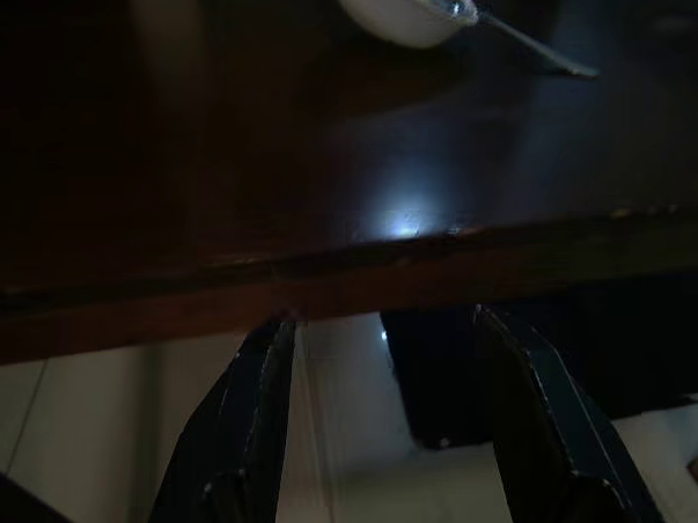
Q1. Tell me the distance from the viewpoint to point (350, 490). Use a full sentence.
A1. Looking through the camera, point (350, 490) is about 79.4 centimetres away.

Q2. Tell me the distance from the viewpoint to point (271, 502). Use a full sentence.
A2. Looking through the camera, point (271, 502) is about 7.8 centimetres away.

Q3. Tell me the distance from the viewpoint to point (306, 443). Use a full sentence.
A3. Looking through the camera, point (306, 443) is about 83.5 centimetres away.

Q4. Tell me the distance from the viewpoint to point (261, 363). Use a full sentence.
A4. Looking through the camera, point (261, 363) is about 8.6 centimetres away.

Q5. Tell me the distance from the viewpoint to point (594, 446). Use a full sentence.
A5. Looking through the camera, point (594, 446) is about 6.8 centimetres away.

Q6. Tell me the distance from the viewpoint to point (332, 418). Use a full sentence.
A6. Looking through the camera, point (332, 418) is about 86.2 centimetres away.

